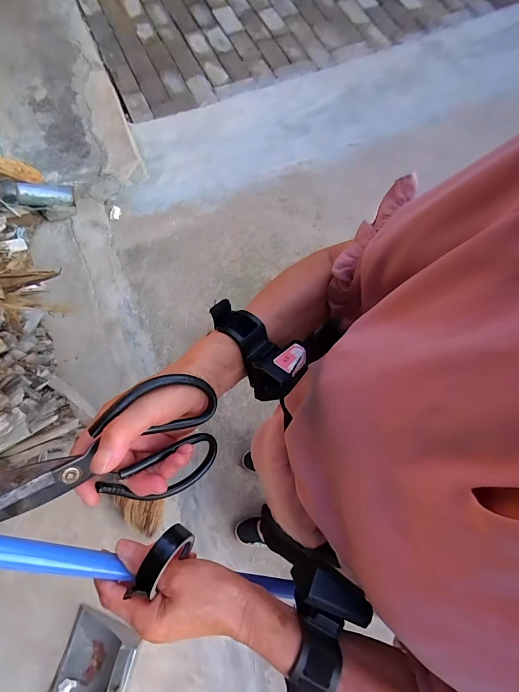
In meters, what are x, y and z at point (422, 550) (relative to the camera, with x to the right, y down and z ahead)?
(0.096, 0.122, 0.215)

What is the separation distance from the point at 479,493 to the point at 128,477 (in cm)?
22.9

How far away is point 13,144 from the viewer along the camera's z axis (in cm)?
163.0

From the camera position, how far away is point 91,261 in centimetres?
151.6

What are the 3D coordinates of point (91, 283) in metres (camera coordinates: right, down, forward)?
(-0.746, -0.273, 1.490)

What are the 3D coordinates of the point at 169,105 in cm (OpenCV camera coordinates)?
(-51.4, -133.9, 196.7)

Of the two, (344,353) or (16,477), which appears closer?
(16,477)

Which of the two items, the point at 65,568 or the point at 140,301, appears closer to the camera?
the point at 65,568

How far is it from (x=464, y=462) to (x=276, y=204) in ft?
5.42

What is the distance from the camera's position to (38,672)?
0.95 m

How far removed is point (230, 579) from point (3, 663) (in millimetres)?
1230

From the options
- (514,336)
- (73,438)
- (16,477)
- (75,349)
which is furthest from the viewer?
(75,349)

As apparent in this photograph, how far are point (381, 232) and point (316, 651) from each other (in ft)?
1.12

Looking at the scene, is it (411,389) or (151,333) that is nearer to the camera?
(411,389)

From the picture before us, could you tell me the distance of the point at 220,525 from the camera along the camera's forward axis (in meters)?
1.17

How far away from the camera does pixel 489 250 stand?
0.21 meters

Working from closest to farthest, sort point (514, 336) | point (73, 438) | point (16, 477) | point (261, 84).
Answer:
point (514, 336)
point (16, 477)
point (73, 438)
point (261, 84)

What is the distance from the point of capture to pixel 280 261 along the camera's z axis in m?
1.69

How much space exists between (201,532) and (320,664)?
99.0 centimetres

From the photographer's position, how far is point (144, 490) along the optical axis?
0.26m

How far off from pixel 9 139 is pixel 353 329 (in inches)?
82.88

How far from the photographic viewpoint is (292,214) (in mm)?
1656

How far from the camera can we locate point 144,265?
1558mm
